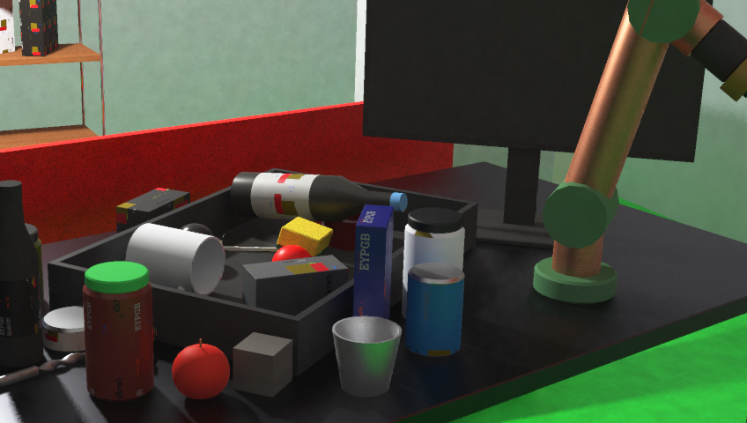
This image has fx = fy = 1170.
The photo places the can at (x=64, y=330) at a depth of 1.50 m.
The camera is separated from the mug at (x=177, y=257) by 1.66 m.
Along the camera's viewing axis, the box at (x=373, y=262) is 1.48 m out.
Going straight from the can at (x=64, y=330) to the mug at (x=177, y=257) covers 0.21 m.
